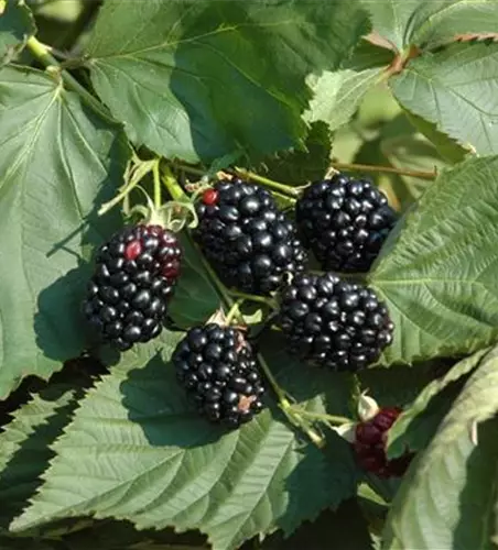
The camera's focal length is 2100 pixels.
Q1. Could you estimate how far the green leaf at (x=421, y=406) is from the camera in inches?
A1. 17.6

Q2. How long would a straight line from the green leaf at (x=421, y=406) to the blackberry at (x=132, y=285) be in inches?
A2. 2.6

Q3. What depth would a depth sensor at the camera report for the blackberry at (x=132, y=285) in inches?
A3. 17.9

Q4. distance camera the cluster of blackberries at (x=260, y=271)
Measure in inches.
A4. 18.0

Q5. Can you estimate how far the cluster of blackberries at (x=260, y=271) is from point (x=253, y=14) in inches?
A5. 2.3

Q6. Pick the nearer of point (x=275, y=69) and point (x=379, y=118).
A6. point (x=275, y=69)

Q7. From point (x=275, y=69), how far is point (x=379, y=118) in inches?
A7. 5.5

